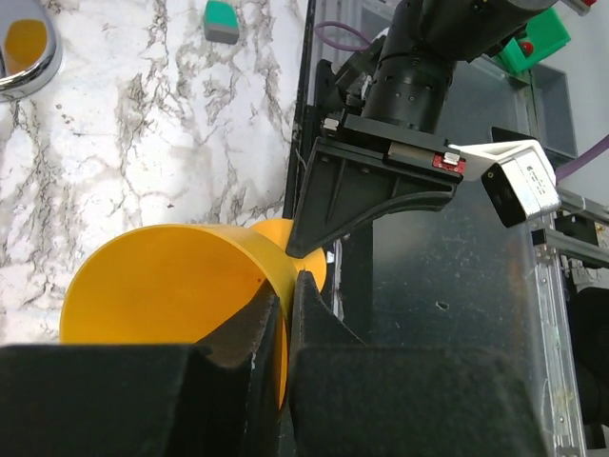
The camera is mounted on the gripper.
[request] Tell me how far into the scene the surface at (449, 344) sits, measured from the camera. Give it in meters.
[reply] It's roughly 0.570m from the lens.
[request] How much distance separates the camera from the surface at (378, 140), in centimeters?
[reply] The surface at (378, 140) sits about 24.6cm away.
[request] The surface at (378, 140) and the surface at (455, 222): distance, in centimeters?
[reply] I'd say 45.5cm.
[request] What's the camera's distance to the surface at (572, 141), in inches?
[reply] That's 87.2in.
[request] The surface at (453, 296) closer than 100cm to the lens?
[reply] Yes.
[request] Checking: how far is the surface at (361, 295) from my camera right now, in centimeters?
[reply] About 51.6cm from the camera.
